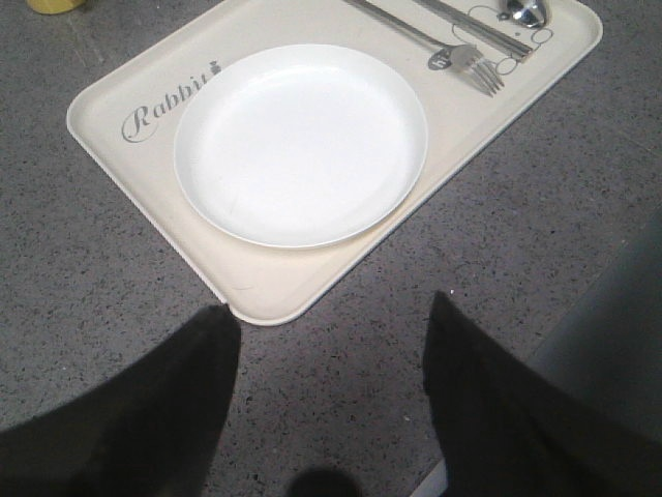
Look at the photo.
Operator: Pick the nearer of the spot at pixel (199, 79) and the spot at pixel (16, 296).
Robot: The spot at pixel (16, 296).
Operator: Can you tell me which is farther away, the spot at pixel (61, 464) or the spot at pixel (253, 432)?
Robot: The spot at pixel (253, 432).
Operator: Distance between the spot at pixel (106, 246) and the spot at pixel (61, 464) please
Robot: 0.324 m.
